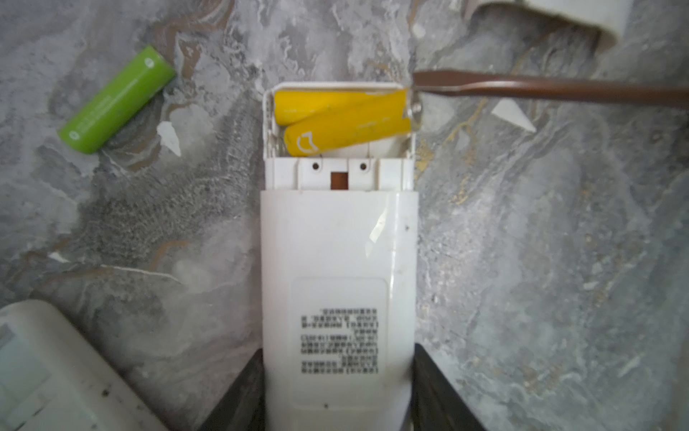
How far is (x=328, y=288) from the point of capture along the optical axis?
0.256 feet

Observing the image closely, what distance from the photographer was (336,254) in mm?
78

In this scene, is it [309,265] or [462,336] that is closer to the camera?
[309,265]

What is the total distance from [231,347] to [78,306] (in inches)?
2.46

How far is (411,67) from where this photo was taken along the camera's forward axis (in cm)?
9.2

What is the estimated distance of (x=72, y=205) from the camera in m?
0.093

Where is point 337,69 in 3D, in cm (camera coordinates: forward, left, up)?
(9.1, 0.0, 5.4)

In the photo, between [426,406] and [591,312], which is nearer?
[426,406]

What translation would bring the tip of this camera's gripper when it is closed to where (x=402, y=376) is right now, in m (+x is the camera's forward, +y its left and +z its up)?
(-0.013, -0.023, 0.002)

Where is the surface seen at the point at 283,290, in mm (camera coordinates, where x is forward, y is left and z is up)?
(79, 17, -21)

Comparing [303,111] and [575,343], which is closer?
[303,111]

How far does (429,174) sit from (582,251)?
7.0cm

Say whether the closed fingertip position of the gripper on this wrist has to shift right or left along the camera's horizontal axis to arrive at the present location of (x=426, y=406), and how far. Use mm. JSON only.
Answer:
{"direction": "right", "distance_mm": 28}

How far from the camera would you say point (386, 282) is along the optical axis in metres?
0.078

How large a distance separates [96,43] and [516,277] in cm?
18.2

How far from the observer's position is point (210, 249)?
3.73 inches

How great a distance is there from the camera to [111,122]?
8.5 centimetres

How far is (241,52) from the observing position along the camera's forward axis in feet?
0.296

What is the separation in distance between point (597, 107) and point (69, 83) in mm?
201

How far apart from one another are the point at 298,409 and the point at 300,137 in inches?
3.32

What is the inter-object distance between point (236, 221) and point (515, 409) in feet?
0.450

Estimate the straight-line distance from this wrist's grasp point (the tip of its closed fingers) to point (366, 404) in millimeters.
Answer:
18

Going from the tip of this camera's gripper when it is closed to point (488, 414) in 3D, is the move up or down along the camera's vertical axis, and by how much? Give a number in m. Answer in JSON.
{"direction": "down", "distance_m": 0.025}

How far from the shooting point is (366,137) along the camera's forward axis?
78 mm

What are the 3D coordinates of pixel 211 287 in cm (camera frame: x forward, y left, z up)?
(9.6, 5.0, -2.4)
